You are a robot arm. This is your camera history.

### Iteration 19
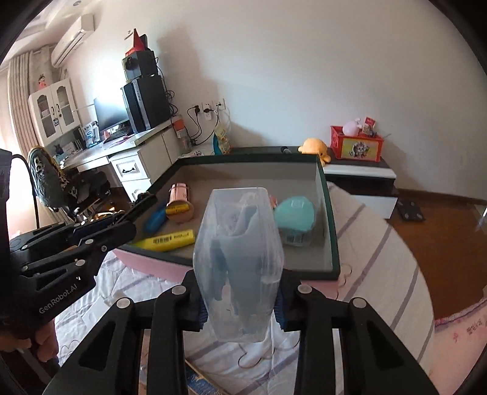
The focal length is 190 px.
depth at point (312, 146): 38 inches
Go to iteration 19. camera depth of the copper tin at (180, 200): 11 inches

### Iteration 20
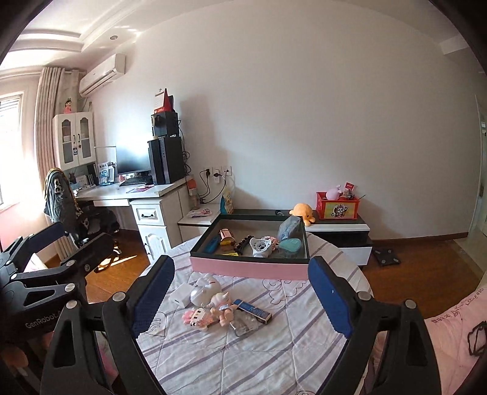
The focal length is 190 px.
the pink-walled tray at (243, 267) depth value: 16 inches
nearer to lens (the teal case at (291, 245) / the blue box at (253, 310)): the blue box

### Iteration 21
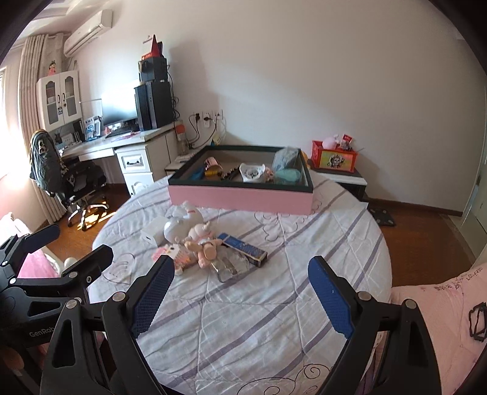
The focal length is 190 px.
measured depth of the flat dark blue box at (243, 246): 10 inches
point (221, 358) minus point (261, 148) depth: -15 inches

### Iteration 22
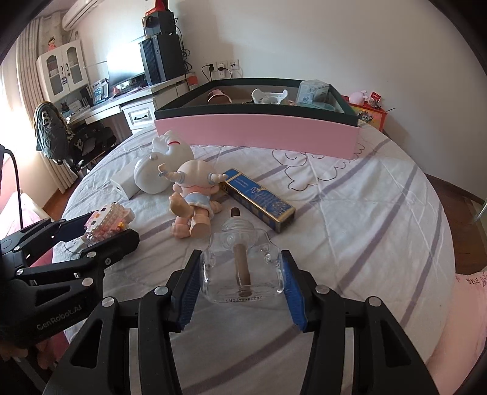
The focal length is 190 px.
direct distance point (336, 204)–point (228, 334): 5 inches
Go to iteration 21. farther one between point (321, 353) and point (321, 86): point (321, 86)
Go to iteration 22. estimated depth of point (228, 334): 4 inches
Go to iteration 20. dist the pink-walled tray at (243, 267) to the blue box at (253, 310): 4 inches
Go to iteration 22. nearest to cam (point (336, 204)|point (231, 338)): point (231, 338)
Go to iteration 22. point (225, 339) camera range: 4 inches
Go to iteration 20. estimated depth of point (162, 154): 51 inches
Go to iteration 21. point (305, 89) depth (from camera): 45 inches
